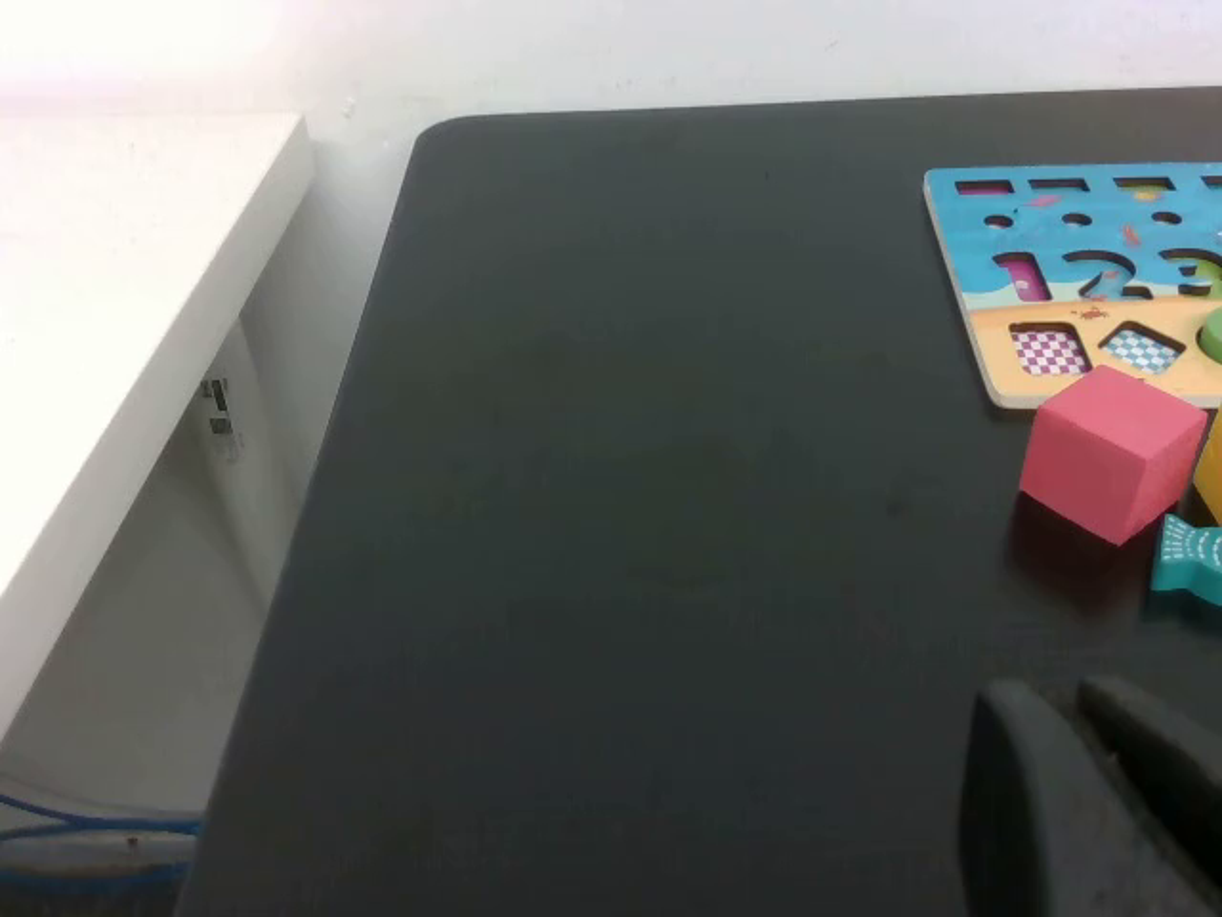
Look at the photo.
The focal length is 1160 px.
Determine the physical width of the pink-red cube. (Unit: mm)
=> 53
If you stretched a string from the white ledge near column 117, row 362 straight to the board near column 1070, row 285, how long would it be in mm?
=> 389
